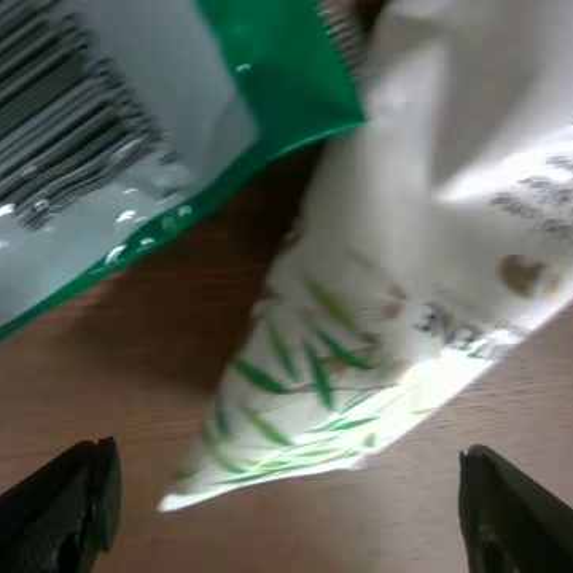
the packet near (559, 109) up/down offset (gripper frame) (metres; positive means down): -0.06
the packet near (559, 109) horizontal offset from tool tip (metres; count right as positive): +0.05
